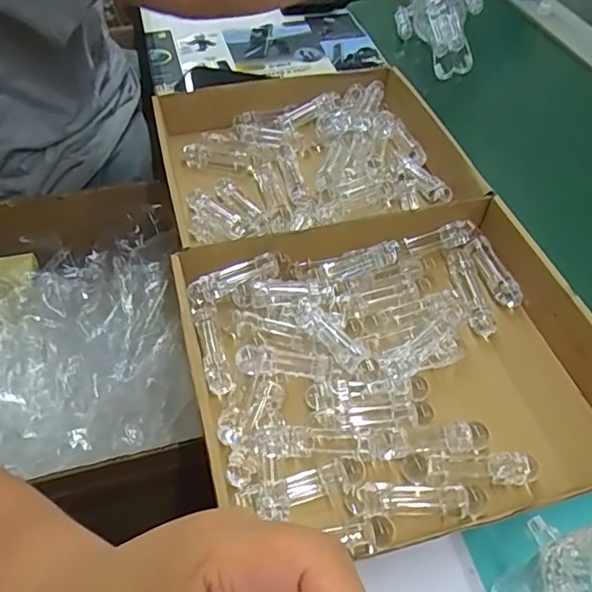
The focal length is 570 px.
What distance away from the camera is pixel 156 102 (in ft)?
2.133

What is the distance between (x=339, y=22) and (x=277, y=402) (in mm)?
747

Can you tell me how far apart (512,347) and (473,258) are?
0.094 m

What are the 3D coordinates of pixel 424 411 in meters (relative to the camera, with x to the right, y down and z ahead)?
(0.100, 0.090, 0.439)

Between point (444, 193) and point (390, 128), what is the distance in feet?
0.422

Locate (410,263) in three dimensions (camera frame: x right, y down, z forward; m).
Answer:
(0.109, -0.031, 0.537)

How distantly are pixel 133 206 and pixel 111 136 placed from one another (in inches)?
8.00

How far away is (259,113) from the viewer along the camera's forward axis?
0.702m

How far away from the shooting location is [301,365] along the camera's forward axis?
459 millimetres

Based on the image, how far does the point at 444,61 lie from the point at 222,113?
35.3 centimetres

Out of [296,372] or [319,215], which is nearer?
[296,372]

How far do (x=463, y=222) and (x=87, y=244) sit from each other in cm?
54.7

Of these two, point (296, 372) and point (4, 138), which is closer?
point (296, 372)

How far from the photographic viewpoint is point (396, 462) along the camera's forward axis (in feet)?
1.394

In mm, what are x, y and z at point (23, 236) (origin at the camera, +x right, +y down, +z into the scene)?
(-385, -84, 800)

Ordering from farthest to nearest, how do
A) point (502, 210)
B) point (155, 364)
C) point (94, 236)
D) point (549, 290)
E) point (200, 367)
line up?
1. point (94, 236)
2. point (155, 364)
3. point (502, 210)
4. point (549, 290)
5. point (200, 367)

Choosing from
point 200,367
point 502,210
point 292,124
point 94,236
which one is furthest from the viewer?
point 94,236

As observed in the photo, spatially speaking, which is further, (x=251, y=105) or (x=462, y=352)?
(x=251, y=105)

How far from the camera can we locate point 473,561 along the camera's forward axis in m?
0.385

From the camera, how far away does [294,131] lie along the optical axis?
0.689m

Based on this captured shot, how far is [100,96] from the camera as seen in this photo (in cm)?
91.6

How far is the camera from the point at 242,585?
15.2 cm

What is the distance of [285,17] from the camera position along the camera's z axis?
3.000ft
